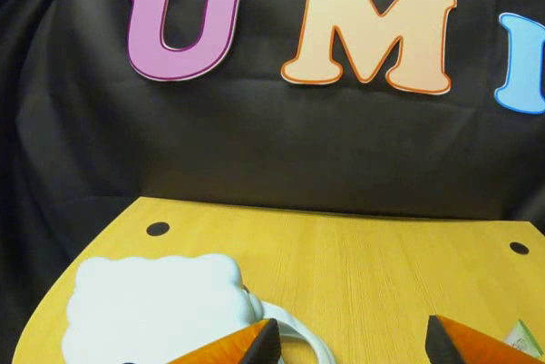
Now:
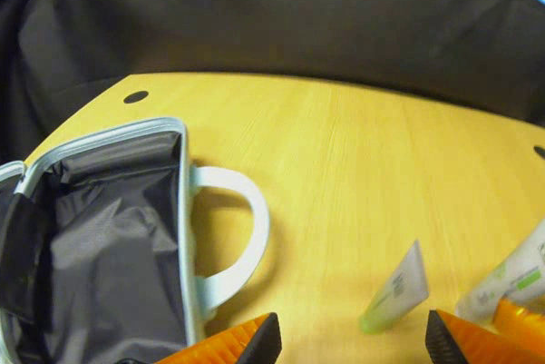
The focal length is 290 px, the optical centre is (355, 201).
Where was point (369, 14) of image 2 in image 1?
[363, 153]
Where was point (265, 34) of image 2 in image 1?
[273, 171]
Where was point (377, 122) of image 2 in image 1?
[379, 250]
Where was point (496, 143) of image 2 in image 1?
[476, 249]
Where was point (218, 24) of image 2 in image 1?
[229, 160]
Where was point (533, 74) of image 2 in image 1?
[502, 179]
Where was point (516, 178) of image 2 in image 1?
[495, 278]
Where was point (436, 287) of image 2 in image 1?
out of view
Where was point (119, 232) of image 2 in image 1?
out of view
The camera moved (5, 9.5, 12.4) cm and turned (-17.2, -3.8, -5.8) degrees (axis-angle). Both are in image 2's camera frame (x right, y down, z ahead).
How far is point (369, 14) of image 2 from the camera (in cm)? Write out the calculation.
Same point in image 1: (363, 153)
Lens distortion: too large to triangulate
Estimated depth ≈ 42.4 cm
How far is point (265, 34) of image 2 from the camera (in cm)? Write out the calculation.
Same point in image 1: (273, 171)
Lens distortion: too large to triangulate
Estimated depth ≈ 45.4 cm
